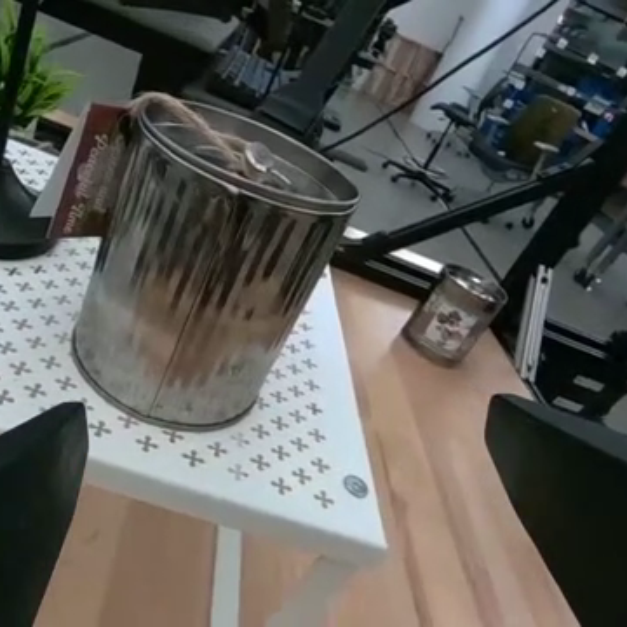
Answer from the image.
For alignment with the tag at 74,202, the direction of travel is left.
To be level with the tag at 74,202, the gripper must still advance 3.9 inches.
